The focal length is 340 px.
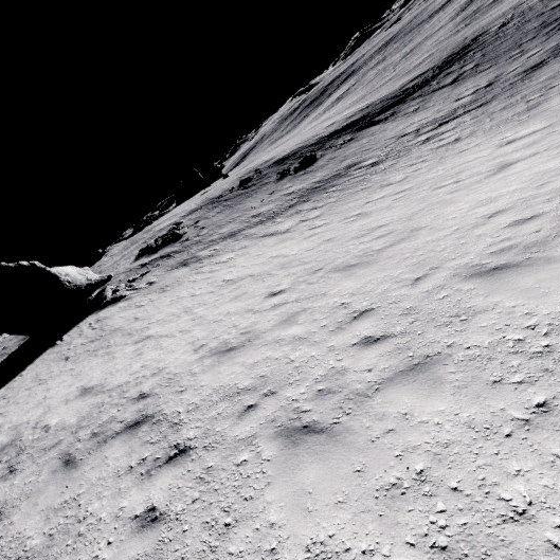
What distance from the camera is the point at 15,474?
7.70 m

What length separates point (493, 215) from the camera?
8126mm

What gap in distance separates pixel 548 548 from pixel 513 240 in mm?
5473

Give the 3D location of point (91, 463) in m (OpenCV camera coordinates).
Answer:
(-3.83, 3.72, 6.64)

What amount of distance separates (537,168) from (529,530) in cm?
988

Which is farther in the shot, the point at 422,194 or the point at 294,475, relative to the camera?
the point at 422,194

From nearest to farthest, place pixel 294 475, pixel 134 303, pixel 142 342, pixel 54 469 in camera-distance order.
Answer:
pixel 294 475
pixel 54 469
pixel 142 342
pixel 134 303

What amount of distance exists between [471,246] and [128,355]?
11.0 metres

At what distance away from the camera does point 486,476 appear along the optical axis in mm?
3058

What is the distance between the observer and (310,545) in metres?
3.23

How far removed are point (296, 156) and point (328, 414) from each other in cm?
3742

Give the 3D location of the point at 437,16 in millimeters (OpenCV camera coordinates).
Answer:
(30039, -50573, 67169)

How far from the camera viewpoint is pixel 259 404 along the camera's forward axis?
570cm

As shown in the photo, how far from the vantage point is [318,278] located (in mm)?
10077

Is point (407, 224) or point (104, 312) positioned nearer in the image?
point (407, 224)

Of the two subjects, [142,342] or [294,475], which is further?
[142,342]

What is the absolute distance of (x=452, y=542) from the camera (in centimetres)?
274

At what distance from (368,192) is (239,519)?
16991mm

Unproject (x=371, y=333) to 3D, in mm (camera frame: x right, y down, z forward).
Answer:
(1574, 944, 6023)

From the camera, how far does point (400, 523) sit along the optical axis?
3.03 meters

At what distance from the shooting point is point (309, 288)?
9706 millimetres

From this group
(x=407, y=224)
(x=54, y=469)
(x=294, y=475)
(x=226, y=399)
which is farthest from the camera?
(x=407, y=224)

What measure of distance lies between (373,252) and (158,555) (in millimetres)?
8377
